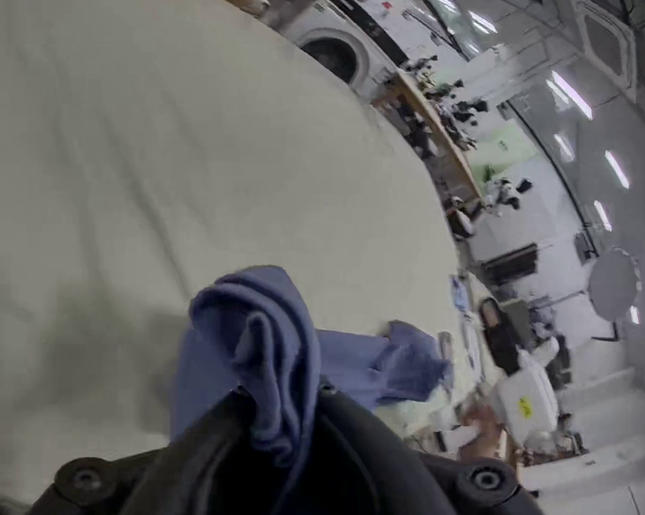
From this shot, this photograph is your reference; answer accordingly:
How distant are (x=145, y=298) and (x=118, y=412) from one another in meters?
0.100

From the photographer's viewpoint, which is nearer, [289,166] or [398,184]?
[289,166]

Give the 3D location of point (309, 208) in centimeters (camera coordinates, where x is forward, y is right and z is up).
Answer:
(41.1, -1.9, 7.7)

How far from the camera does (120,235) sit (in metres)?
0.189

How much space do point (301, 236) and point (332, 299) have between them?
100 millimetres

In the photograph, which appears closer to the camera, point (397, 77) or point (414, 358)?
point (414, 358)

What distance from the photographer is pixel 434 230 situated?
0.942 metres

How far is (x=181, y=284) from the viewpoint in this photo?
22.1 centimetres

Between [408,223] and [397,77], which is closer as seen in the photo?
[408,223]

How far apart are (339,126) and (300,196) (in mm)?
350

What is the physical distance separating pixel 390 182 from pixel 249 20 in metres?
0.663

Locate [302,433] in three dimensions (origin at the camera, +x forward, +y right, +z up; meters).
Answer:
(0.073, -0.005, -0.055)

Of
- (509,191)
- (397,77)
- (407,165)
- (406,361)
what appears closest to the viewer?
(406,361)

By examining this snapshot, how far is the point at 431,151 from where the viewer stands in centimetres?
413.4

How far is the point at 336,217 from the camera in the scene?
1.502ft

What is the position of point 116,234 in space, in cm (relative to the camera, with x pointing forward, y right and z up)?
(18.6, -17.8, 2.1)

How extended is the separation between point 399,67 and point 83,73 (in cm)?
146.4

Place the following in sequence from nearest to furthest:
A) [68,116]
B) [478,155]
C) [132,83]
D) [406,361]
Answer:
[68,116]
[132,83]
[406,361]
[478,155]

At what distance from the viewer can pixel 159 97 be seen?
25.9 centimetres

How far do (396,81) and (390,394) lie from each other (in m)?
1.522

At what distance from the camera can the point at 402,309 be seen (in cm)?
53.6

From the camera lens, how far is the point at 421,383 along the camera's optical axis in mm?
418

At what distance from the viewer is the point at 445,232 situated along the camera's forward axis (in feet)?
3.584
